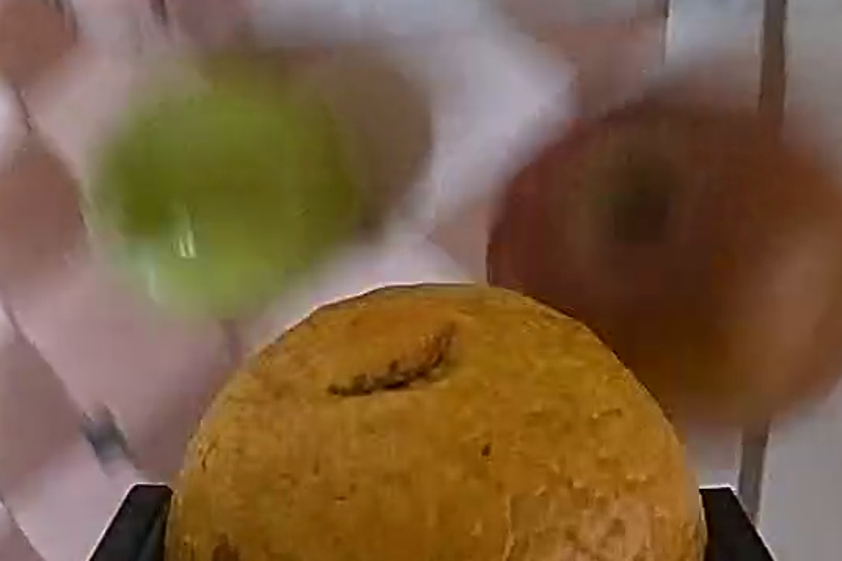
In m, what is the displacement from the camera's optical center to the green apple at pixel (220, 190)? Use the axes x right, y down, z forward.
[-0.041, -0.013, 0.189]
What would the coordinates of the large rough-skinned yellow citrus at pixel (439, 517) be in the camera's reference frame (x right, y down, z forward), in m?
[0.001, 0.025, 0.089]
